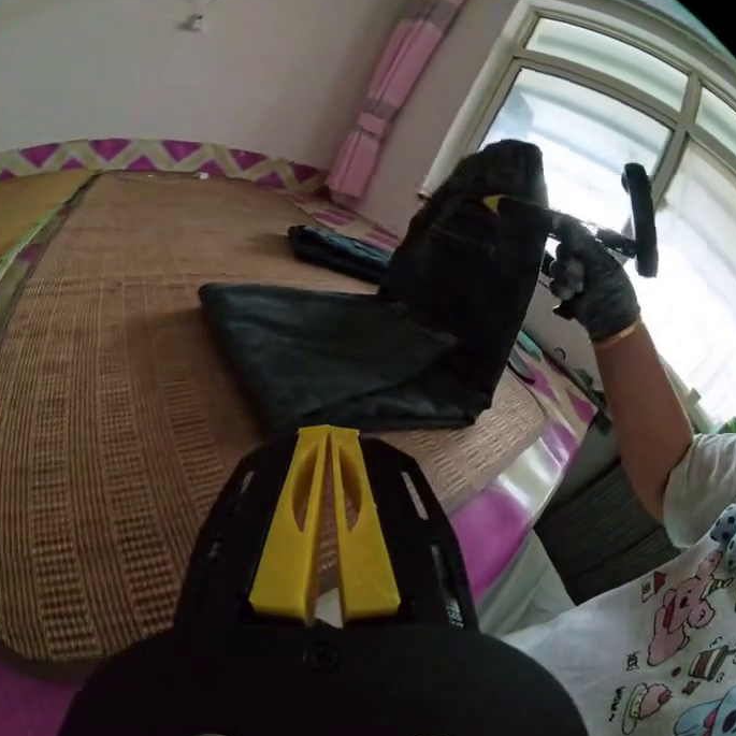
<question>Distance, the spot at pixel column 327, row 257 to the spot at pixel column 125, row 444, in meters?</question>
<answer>0.665 m</answer>
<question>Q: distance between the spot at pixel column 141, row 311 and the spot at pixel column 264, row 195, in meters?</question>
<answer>1.461 m</answer>
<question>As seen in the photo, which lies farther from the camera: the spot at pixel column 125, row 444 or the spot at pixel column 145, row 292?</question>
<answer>The spot at pixel column 145, row 292</answer>
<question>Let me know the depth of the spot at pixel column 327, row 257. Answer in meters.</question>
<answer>0.768 m</answer>
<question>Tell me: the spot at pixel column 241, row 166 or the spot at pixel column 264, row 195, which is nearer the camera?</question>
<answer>The spot at pixel column 264, row 195</answer>
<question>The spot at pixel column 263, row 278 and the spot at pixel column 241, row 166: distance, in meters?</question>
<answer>1.800 m</answer>
